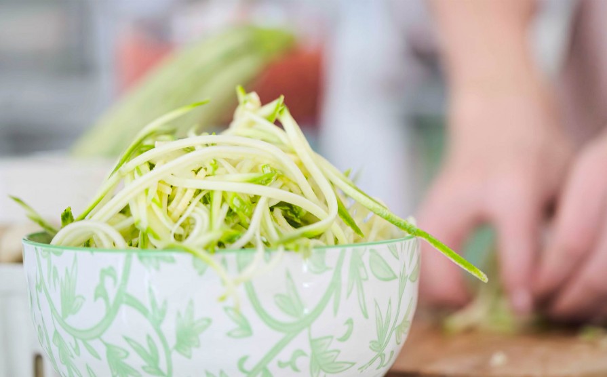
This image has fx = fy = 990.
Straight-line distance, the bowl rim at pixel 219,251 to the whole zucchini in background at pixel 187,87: 0.277 metres.
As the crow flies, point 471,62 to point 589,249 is 0.176 metres.
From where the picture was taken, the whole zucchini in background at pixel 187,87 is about 0.589 metres away.
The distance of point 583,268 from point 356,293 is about 0.238 metres.
